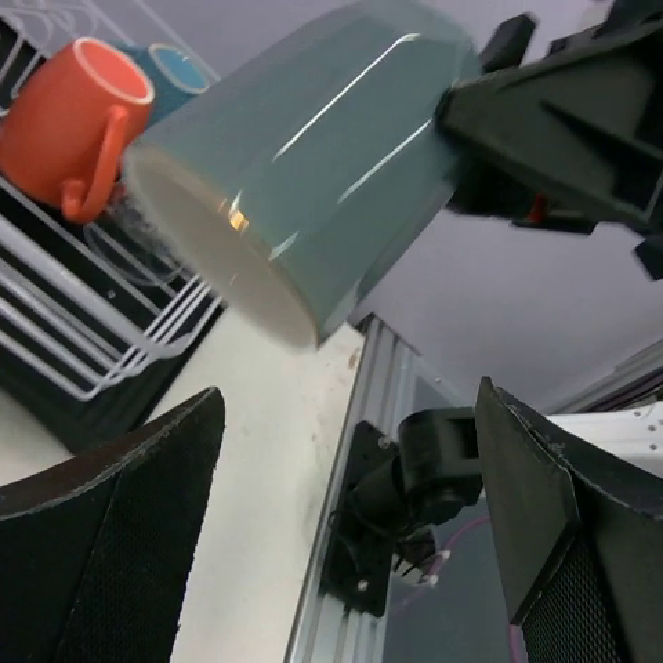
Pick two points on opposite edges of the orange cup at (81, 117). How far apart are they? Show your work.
Real span ≈ 12.2 cm
Endpoints: (33, 196), (121, 53)
Apparent span = sqrt((121 - 33)^2 + (196 - 53)^2) = 168 px
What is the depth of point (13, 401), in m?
0.362
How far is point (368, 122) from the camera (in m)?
0.149
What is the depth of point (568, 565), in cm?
9.1
